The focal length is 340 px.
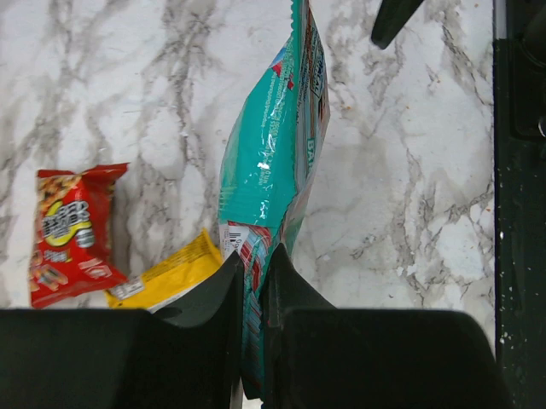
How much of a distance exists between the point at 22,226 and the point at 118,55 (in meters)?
0.21

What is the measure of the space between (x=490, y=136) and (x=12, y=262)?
1.621 ft

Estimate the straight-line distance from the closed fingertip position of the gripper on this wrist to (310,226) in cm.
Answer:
17.5

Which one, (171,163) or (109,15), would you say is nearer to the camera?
(171,163)

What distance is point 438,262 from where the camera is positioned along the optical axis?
0.30 metres

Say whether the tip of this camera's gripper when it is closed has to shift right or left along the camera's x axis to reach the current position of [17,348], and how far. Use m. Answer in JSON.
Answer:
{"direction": "left", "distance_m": 0.017}

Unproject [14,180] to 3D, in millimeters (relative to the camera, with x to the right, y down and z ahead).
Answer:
(-282, -31, 355)

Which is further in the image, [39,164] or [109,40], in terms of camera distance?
[109,40]

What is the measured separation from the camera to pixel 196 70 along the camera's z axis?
14.37 inches

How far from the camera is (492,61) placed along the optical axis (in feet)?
1.12

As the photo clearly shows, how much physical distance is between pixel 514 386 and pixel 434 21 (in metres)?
0.36

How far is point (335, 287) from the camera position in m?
0.31

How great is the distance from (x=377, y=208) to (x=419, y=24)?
209mm

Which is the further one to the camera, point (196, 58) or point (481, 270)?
point (196, 58)

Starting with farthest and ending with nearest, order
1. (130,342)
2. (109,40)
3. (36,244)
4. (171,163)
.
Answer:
1. (109,40)
2. (171,163)
3. (36,244)
4. (130,342)

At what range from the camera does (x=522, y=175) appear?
314mm

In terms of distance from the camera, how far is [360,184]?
325mm

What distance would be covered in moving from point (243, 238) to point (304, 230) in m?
0.21

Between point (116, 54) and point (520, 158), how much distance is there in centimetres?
44.0

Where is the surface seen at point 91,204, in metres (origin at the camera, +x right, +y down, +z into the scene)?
(-0.154, -0.003, 0.277)

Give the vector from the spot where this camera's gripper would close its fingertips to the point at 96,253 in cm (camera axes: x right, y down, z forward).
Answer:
(-14.0, 1.8, 12.3)

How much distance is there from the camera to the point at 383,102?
0.34m

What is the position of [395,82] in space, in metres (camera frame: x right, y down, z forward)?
(0.123, -0.131, 0.344)

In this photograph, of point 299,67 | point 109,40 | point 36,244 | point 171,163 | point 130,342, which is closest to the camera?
point 130,342

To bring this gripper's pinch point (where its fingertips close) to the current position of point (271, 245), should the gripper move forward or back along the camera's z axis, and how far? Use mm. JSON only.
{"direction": "back", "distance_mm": 37}

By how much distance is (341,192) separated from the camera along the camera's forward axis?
0.32 m

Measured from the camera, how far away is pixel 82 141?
358mm
